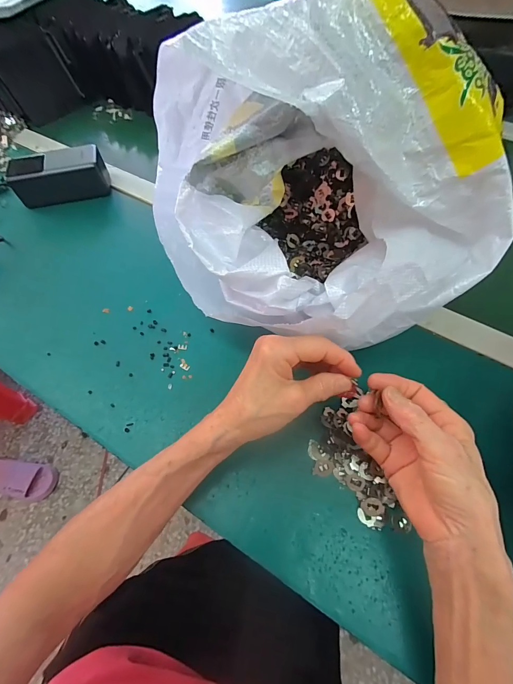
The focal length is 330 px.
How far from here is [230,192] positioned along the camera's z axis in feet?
0.99

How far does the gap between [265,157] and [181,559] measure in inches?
19.96

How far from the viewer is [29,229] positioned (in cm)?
48.3

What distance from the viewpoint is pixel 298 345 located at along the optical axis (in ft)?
0.84

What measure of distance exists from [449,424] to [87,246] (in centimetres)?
48.7

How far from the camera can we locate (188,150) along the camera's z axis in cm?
32.0

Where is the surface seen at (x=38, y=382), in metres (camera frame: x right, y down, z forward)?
(-0.242, 0.046, 0.357)

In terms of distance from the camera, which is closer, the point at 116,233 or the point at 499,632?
the point at 499,632

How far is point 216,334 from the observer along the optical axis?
383 millimetres

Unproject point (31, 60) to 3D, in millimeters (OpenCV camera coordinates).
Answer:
(-399, -497, 588)

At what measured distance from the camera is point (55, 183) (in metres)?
0.48

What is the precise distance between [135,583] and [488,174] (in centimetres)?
58.3

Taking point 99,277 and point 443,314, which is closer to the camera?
point 443,314

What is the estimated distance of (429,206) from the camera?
0.870ft

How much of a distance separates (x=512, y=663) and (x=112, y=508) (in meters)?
0.28

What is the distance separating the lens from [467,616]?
0.666ft

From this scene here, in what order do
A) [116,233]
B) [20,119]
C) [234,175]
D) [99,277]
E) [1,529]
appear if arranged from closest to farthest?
[234,175] → [99,277] → [116,233] → [20,119] → [1,529]

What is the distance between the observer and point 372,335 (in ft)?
1.05

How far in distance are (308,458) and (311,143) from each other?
0.899 ft

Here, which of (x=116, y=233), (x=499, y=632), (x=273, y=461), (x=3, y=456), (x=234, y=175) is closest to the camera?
(x=499, y=632)

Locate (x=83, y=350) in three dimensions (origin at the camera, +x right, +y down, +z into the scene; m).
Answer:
(-0.201, 0.010, 0.375)

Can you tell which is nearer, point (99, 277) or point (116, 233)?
point (99, 277)

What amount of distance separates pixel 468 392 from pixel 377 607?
22.3cm
